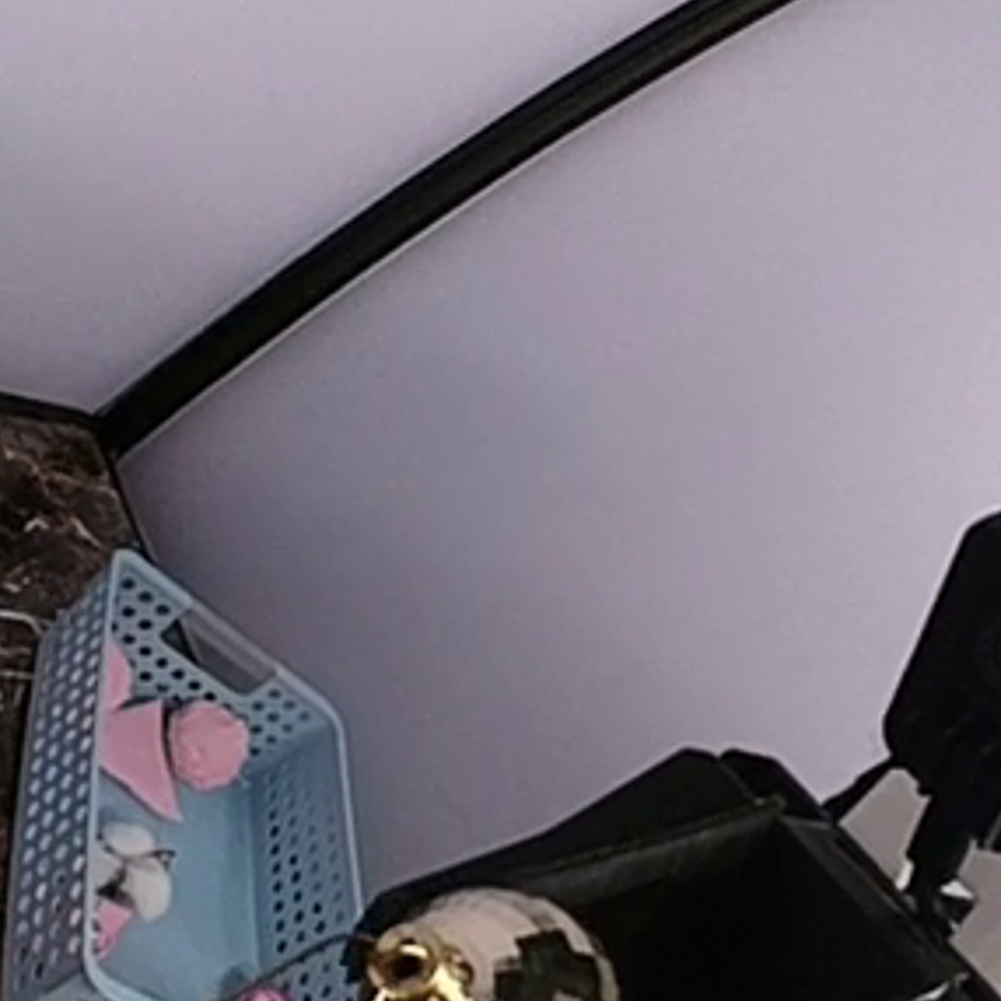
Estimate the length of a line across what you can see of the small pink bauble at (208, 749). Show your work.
Physical size ≈ 5.5 cm
Opposite edges: (208, 701), (208, 789)
Apparent size = 789 - 701 = 88 px
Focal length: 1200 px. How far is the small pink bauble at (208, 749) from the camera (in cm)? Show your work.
Depth = focal length * physical size / apparent size = 1200 * 5.5 / 88 = 75.0 cm
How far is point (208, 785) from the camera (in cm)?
72.1
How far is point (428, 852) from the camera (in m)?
0.864
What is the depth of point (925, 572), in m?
0.783
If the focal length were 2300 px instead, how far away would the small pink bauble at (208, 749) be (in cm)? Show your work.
Depth = focal length * physical size / apparent size = 2300 * 5.5 / 88 = 143.8 cm
